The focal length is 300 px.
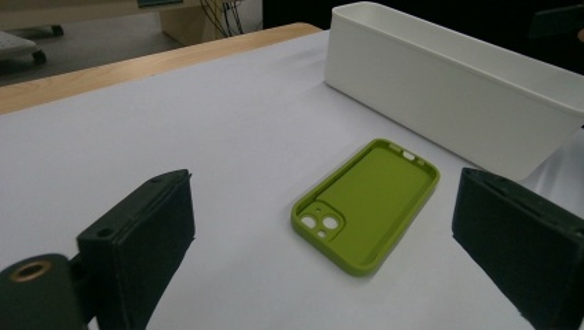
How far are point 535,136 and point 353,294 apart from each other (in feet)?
0.730

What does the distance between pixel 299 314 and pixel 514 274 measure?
142 millimetres

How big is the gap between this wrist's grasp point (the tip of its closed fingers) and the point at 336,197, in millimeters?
152

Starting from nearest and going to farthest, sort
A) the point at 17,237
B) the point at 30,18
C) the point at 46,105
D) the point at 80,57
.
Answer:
the point at 17,237
the point at 46,105
the point at 30,18
the point at 80,57

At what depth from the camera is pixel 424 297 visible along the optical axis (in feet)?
0.677

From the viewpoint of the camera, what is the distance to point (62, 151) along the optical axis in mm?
261

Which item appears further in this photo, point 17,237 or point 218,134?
point 218,134

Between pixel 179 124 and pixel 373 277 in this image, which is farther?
pixel 179 124

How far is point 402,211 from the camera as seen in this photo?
25.7cm

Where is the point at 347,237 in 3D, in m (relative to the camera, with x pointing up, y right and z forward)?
(-0.056, 0.043, 0.232)

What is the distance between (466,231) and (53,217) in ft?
0.847

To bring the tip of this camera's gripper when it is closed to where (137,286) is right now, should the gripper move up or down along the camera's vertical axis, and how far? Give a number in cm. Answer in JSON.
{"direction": "down", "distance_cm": 1.9}

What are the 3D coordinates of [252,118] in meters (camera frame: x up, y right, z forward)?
(0.052, -0.044, 0.334)

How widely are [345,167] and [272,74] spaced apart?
0.203m

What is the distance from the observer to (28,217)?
211 mm

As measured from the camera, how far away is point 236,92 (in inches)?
14.56

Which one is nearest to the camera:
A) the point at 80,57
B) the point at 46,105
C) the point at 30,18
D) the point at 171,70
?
the point at 46,105

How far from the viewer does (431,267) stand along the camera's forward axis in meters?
0.225

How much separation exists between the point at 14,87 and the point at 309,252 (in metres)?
0.393

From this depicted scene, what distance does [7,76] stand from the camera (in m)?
1.343

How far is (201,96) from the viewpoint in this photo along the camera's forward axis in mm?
353

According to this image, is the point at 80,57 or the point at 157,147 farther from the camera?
the point at 80,57

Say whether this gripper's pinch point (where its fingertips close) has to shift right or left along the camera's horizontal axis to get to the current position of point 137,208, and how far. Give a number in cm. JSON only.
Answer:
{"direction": "left", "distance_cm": 4.6}

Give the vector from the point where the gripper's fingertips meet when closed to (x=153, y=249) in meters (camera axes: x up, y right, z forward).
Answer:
(-0.013, -0.043, -0.041)

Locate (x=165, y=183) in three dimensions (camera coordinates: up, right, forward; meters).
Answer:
(-0.005, -0.036, 0.084)

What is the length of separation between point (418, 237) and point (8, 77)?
1.819 metres

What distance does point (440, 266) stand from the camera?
0.226 m
